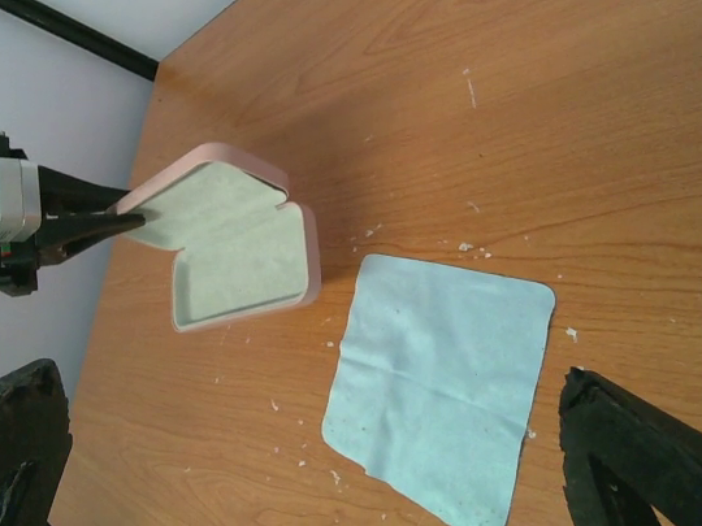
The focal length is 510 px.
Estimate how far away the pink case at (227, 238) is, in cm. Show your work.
True size ~ 12.0 cm
Endpoints: (185, 156), (266, 313)
Size in pixels = sqrt((266 - 185)**2 + (313 - 156)**2) = 177 px
Depth = focal length * true size / size in pixels = 510 * 12.0 / 177 = 34.6 cm
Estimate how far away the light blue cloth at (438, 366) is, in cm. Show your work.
True size ~ 13.1 cm
Endpoints: (409, 496), (460, 269)
Size in pixels = sqrt((460 - 409)**2 + (496 - 269)**2) = 233 px
Depth = focal length * true size / size in pixels = 510 * 13.1 / 233 = 28.7 cm
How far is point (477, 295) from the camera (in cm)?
28.8
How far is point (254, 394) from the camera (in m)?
0.413
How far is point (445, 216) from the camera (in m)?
0.323
